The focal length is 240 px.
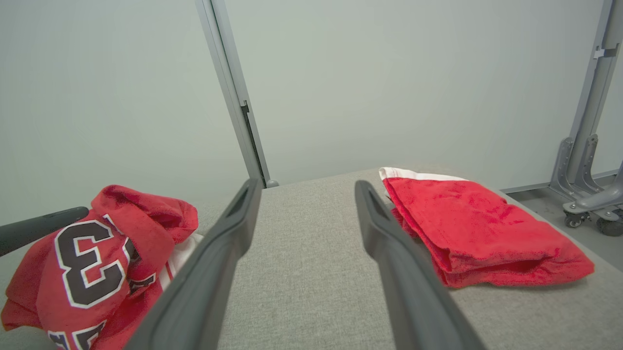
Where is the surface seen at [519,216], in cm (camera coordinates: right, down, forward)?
(24.3, 5.2, 26.7)

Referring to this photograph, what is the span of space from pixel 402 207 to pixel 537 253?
12.1 centimetres

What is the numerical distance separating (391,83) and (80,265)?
69.7cm

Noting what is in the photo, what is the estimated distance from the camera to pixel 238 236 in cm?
7.9

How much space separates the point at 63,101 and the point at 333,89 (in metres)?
0.750

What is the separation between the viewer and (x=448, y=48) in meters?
0.612

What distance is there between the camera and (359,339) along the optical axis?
191 mm

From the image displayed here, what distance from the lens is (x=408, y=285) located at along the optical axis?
0.204 ft

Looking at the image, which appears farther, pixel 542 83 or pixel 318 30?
pixel 542 83

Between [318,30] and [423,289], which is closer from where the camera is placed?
[423,289]

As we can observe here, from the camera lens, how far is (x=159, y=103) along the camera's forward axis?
2.124ft

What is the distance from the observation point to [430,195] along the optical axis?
28.4cm

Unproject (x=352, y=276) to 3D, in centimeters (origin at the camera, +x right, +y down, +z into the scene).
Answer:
(4.4, 10.8, 24.4)

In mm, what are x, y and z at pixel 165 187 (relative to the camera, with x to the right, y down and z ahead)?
(-461, 50, 754)

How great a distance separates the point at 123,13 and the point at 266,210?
2.009ft

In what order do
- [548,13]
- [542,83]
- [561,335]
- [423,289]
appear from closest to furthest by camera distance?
[423,289] < [561,335] < [548,13] < [542,83]

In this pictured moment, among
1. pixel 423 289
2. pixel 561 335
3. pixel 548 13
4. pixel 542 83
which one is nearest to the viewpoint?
pixel 423 289

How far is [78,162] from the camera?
0.705 m

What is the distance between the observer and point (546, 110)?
68.6 centimetres

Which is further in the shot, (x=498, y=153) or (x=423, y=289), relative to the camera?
(x=498, y=153)

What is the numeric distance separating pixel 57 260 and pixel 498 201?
0.454 metres

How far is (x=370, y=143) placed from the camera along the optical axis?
720 millimetres

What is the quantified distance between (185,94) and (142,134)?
183 millimetres
